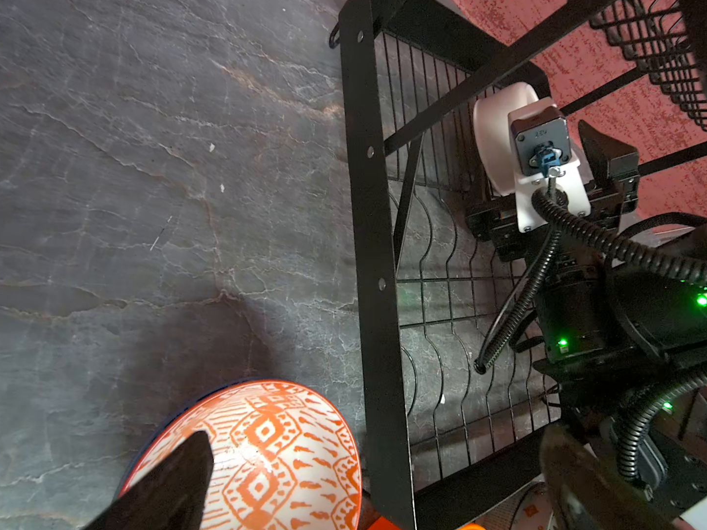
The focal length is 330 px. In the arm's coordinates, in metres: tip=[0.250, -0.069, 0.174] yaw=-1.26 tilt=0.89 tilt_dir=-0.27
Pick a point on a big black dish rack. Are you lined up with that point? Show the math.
Big black dish rack: pixel (368, 220)
Spot straight below the gripper: (259, 398)
Offset right in the image ≈ 0.077 m
Offset up in the image ≈ 0.115 m
Image right, in the arm's axes = (cos(yaw), sin(yaw)) = (cos(-1.26), sin(-1.26)) = (0.306, -0.952)
Image up, in the arm's axes = (-sin(yaw), cos(yaw)) = (0.952, 0.306)
Move = offset right × image right + offset up × image up = 0.077 × (0.306, -0.952) + 0.115 × (0.952, 0.306) = (0.133, -0.038) m
Target = tip + move = (0.250, -0.069) + (0.133, -0.038) = (0.383, -0.107) m
Distance to move = √(0.133² + (-0.038)²) = 0.138 m
Lined up (within 0.02 m)? 0.138 ≥ 0.02, so no
